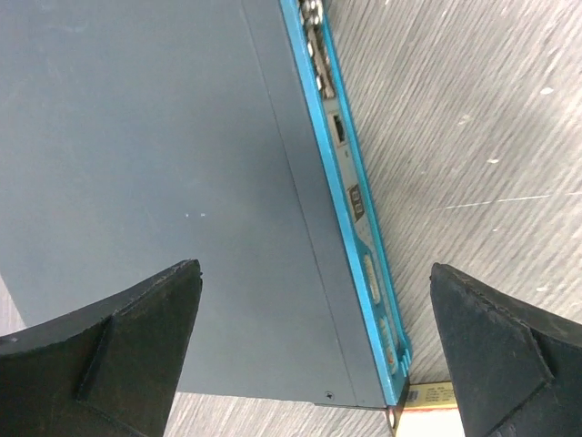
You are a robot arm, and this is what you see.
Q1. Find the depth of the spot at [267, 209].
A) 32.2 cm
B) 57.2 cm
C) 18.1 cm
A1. C)

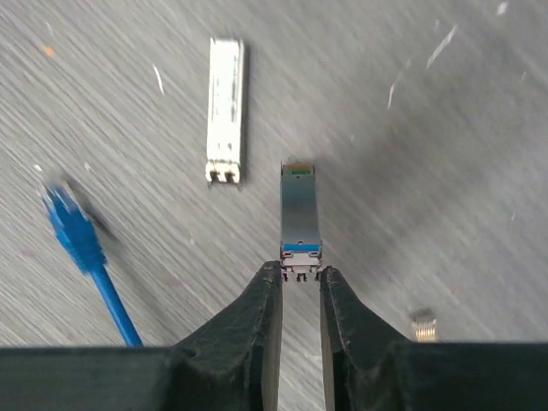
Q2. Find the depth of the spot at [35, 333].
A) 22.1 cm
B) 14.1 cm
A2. A)

